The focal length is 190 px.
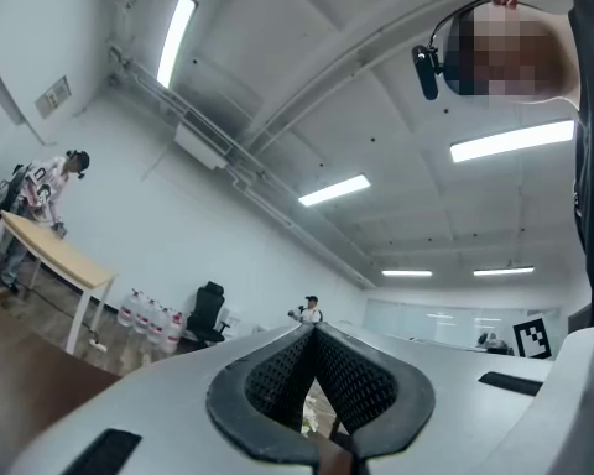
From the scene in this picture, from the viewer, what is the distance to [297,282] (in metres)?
4.385

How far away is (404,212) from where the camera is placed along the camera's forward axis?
11.671 ft

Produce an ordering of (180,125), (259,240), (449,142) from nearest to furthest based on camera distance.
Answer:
1. (449,142)
2. (180,125)
3. (259,240)

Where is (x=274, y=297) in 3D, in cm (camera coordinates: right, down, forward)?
(-49.8, 129.1, 394.2)

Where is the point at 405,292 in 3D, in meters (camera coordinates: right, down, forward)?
(3.245, 1.695, 5.047)

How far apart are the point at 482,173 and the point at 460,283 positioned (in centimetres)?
336.6

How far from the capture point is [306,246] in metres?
4.716

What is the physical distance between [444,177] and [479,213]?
124.8 cm

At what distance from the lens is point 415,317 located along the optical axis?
4.472 metres

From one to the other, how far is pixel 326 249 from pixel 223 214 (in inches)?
90.95

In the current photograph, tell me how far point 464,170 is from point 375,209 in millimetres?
1975

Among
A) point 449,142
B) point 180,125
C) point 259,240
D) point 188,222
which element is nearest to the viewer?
point 449,142

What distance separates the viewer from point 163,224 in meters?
2.825

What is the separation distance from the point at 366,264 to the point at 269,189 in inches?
152.50

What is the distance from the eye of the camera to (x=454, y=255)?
13.673ft

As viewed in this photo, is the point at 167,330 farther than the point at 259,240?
No

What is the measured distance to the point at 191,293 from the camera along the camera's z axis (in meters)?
2.964

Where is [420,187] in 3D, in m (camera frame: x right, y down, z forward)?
(2.191, -0.895, 2.893)

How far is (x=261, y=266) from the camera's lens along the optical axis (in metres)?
3.876

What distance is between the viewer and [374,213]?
4020 millimetres

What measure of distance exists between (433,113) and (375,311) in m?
5.477

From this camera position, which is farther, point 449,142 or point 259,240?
point 259,240
